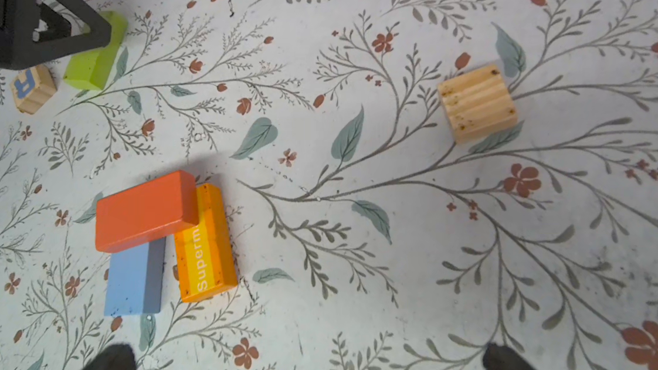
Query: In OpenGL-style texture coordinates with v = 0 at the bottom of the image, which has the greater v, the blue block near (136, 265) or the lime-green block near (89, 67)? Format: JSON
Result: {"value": "the lime-green block"}
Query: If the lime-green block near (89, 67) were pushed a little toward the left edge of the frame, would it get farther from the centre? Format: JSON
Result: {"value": "yes"}
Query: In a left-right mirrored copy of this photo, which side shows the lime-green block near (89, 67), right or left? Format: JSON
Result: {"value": "right"}
